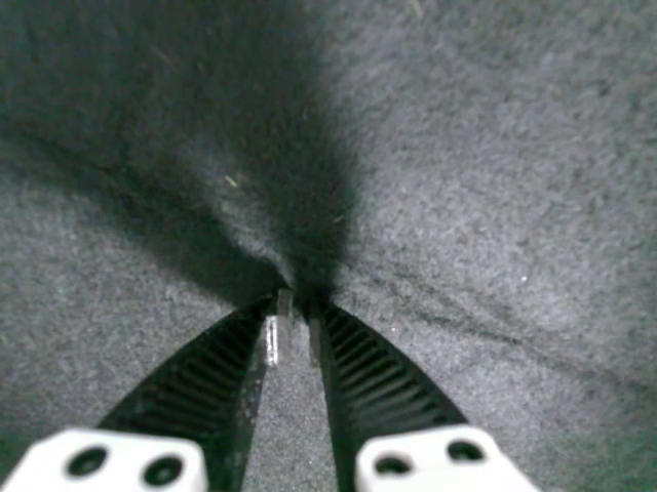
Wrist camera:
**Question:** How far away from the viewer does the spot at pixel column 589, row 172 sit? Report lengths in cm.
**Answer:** approx. 9.8 centimetres

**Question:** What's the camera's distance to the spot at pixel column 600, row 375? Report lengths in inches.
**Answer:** approx. 5.0 inches

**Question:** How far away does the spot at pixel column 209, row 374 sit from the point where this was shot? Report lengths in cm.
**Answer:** approx. 9.6 centimetres

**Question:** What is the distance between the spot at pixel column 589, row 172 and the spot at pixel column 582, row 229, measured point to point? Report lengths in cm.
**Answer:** approx. 1.4 centimetres

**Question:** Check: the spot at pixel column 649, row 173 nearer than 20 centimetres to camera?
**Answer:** yes

